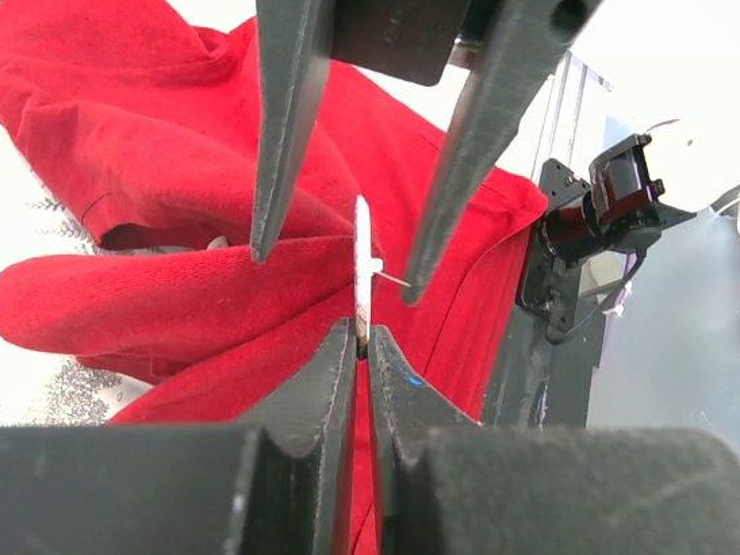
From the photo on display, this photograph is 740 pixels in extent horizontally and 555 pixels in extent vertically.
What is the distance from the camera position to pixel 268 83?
0.128m

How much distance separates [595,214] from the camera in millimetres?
499

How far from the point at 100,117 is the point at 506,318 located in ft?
1.226

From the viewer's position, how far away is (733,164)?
1.288ft

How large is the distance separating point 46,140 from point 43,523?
38.1 centimetres

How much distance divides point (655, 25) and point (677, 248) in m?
0.277

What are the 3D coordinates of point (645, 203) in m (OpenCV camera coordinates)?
(0.228, -0.061, 0.437)

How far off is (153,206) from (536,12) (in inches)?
10.53

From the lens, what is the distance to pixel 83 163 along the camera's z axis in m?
0.338

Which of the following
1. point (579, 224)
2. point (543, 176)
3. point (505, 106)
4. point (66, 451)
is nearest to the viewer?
point (66, 451)

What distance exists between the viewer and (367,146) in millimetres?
487

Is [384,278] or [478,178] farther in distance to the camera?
[384,278]

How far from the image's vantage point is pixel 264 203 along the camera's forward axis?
13.9 cm

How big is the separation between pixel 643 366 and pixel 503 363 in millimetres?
196

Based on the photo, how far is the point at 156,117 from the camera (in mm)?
402

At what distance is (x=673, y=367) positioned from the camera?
1.961 feet

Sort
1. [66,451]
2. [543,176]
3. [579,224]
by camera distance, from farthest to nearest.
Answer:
[543,176] → [579,224] → [66,451]

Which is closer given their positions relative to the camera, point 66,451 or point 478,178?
point 66,451

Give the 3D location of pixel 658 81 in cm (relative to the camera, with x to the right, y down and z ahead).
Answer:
(38.6, -26.2, 70.2)

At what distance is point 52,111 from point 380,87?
294 millimetres

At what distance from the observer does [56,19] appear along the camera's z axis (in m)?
0.387

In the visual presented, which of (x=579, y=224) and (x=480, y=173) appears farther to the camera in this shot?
(x=579, y=224)

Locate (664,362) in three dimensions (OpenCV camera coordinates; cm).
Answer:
(33.2, 9.5, 59.5)
